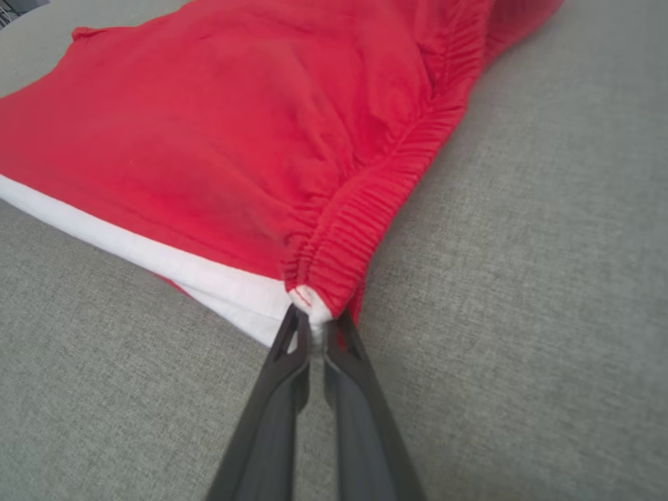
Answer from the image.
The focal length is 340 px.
which of point x=620, y=40 and point x=592, y=132 does the camera see from farther away
a: point x=592, y=132
b: point x=620, y=40
-> b
What's the straight distance from point x=403, y=319 over to point x=620, y=40?
a: 0.172 m
b: 0.088 m
-> a
How far away from the viewer does point x=403, y=319 sit?
a: 0.065 m
b: 0.022 m
c: 0.038 m
d: 0.112 m
-> d
